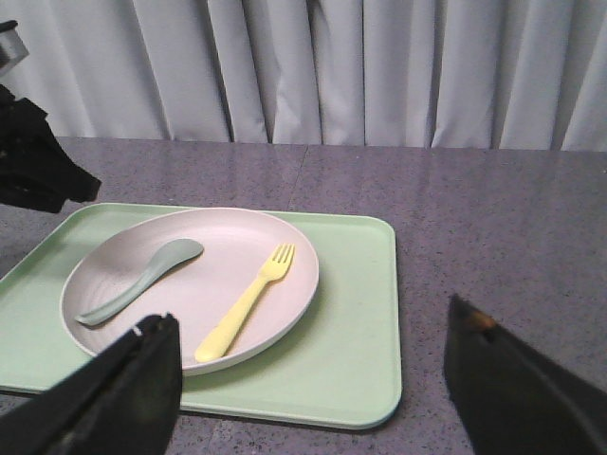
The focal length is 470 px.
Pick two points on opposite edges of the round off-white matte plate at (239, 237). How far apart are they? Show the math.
Physical size ≈ 21.8 cm
Edges: (63, 324), (318, 260)
Size in the image = sqrt((318 - 63)^2 + (324 - 260)^2) = 263 px
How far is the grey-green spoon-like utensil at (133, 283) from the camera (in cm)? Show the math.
Physical size ≈ 14.0 cm
Edges: (80, 322), (194, 240)
Size in the image = sqrt((194 - 80)^2 + (322 - 240)^2) = 140 px
Depth = focal length * physical size / size in the image = 470 * 14.0 / 140 = 47.0 cm
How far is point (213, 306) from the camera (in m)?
0.424
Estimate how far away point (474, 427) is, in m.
0.099
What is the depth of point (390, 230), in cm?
51.2
